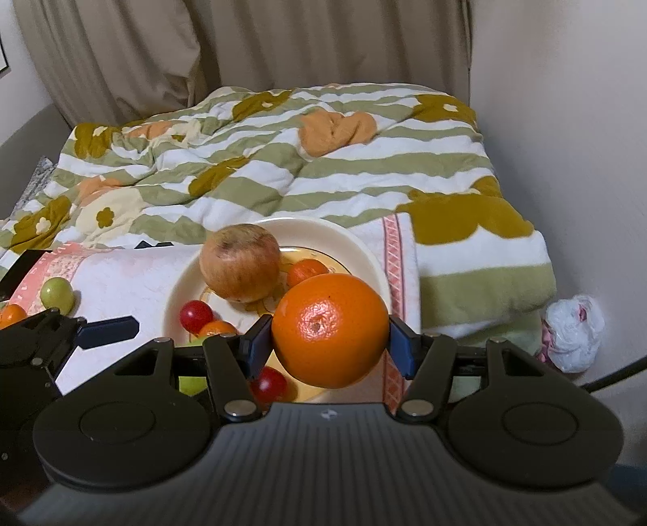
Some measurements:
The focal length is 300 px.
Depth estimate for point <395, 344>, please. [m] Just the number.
0.115
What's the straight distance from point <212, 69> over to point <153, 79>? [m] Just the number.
0.300
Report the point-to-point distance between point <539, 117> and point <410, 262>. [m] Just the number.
0.655
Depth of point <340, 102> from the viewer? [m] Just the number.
0.964
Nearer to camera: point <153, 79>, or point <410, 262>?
point <410, 262>
